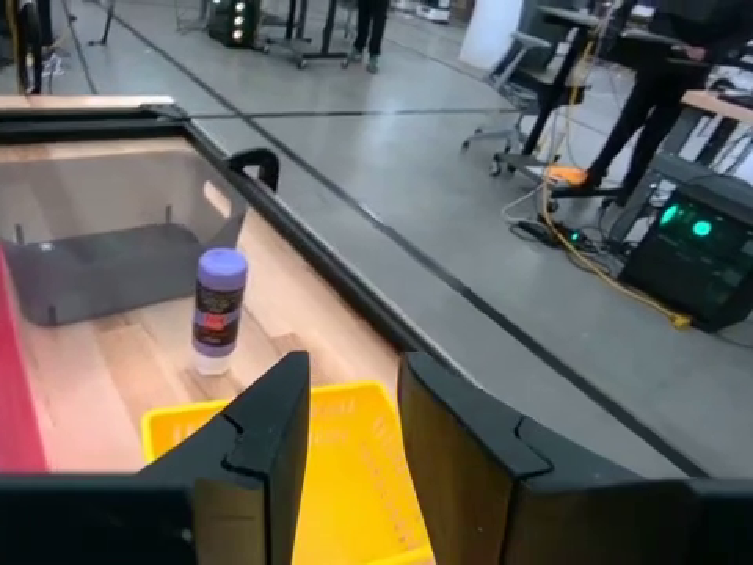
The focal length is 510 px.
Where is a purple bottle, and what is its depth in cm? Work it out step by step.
Pixel: (221, 273)
Edge pixels: (196, 309), (238, 313)
Size in pixels = sqrt((238 - 196)**2 + (313 - 309)**2) = 42 px
True size ~ 2.9 cm
Distance = focal length * true size / size in pixels = 510 * 2.9 / 42 = 35.2 cm
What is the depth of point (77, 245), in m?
0.493
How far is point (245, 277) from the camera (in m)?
0.345
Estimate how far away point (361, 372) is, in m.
0.428
